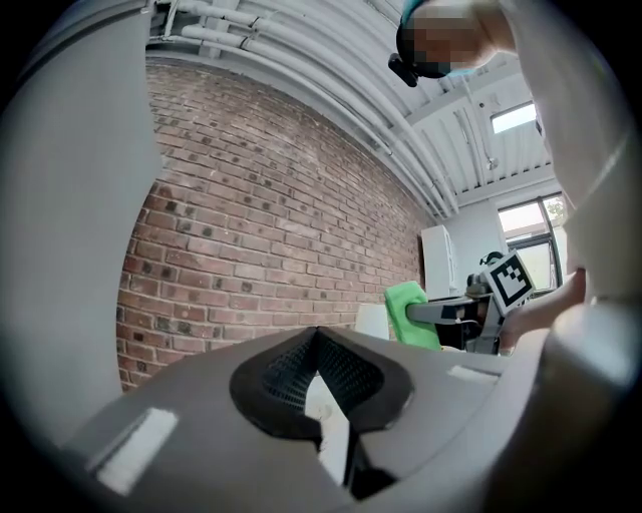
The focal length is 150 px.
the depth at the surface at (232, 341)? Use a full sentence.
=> The surface at (232, 341) has a depth from the camera of 468 millimeters.
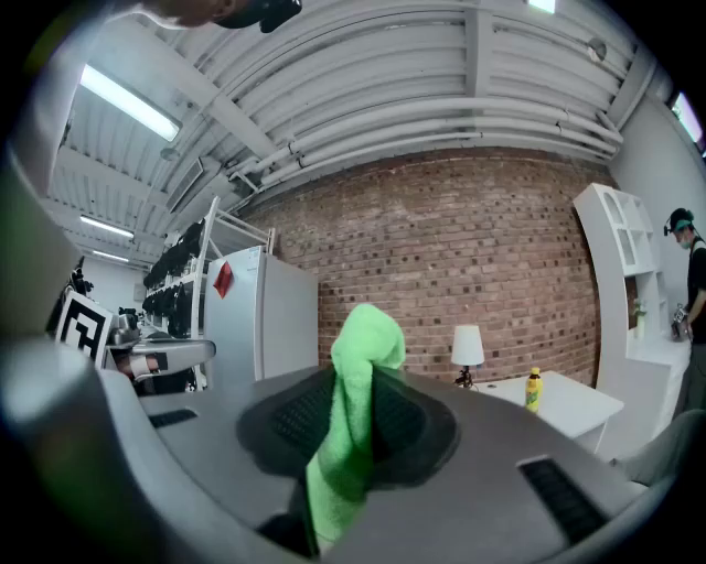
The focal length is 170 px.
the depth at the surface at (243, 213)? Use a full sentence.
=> The surface at (243, 213) has a depth from the camera of 1863 millimeters.
